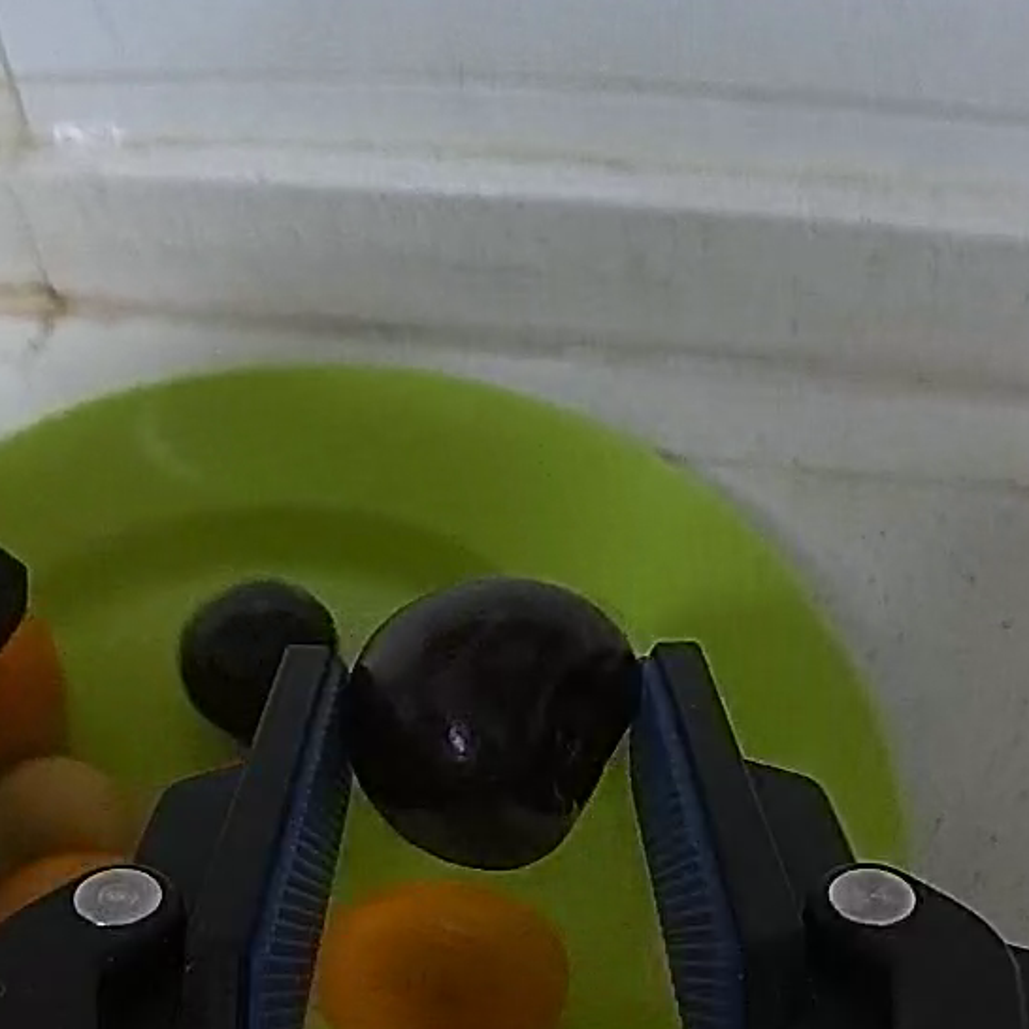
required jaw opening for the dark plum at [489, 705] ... 2.7 cm.
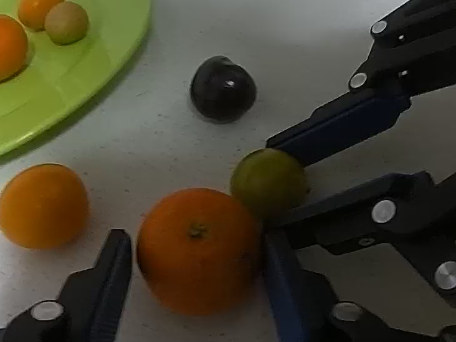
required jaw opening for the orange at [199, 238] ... 3.6 cm.
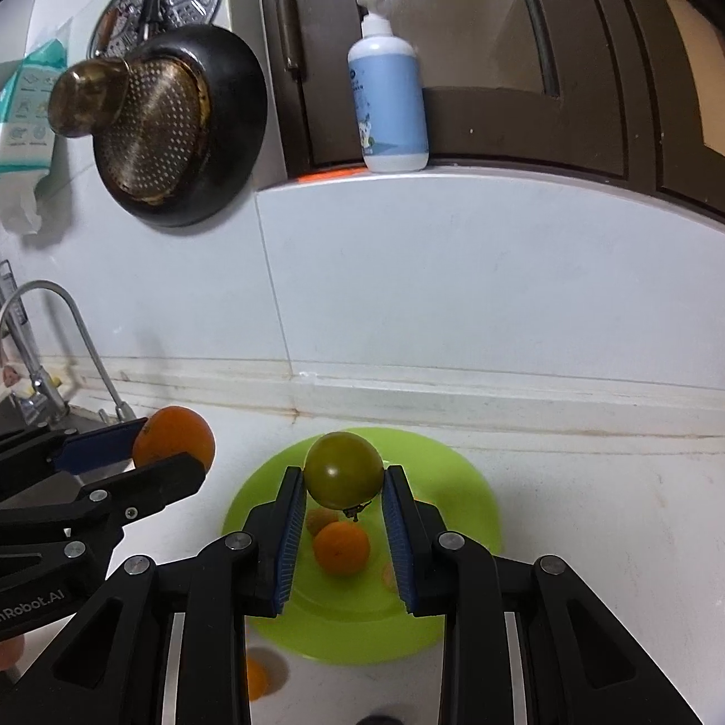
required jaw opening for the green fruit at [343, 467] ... 2.6 cm.
